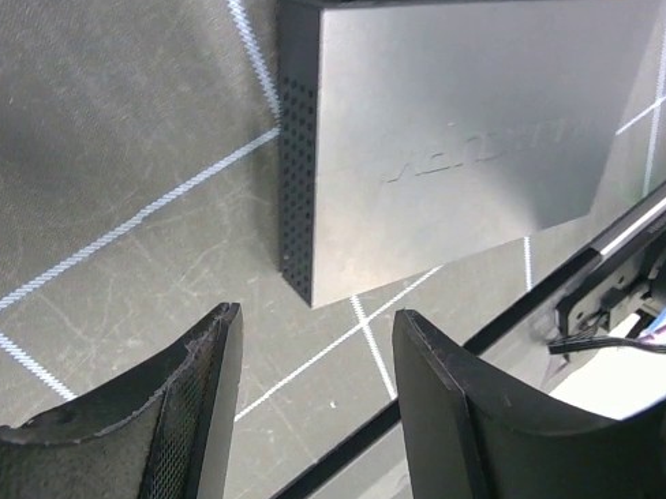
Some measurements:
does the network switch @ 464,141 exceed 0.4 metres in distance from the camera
nope
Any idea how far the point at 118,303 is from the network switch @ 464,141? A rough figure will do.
0.13 metres
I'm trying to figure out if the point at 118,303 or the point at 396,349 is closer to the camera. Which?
the point at 396,349
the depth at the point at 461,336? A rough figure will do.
0.30 metres
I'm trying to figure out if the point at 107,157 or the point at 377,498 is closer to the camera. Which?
the point at 107,157
